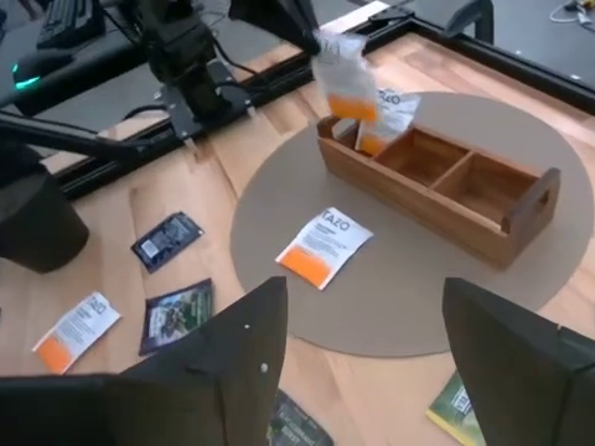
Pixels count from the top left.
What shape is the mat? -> round
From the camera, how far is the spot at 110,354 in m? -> About 0.412 m.
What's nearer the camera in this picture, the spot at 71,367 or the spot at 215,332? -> The spot at 215,332.
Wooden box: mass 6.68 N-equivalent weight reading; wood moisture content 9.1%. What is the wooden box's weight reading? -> 6.68 N
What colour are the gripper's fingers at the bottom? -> black
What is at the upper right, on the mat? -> a wooden box with compartments
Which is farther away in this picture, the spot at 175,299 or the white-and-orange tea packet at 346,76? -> The spot at 175,299.
